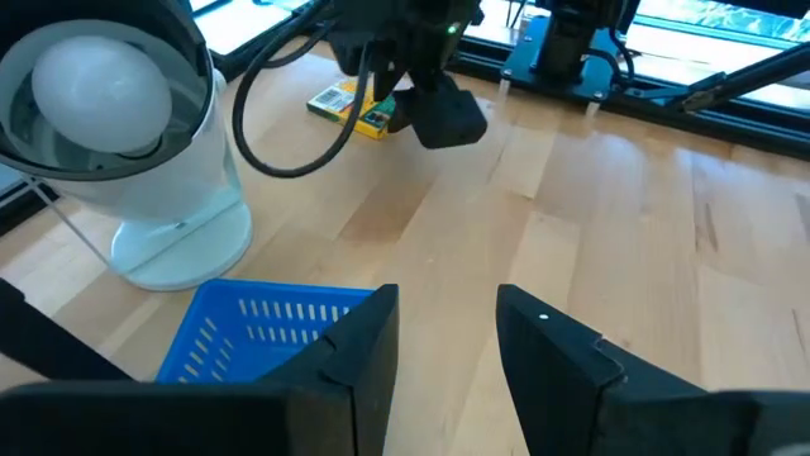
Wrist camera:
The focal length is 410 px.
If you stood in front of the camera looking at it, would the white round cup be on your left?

No

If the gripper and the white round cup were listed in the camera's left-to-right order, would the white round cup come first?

Yes

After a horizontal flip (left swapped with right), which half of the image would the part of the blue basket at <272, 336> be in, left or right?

Right

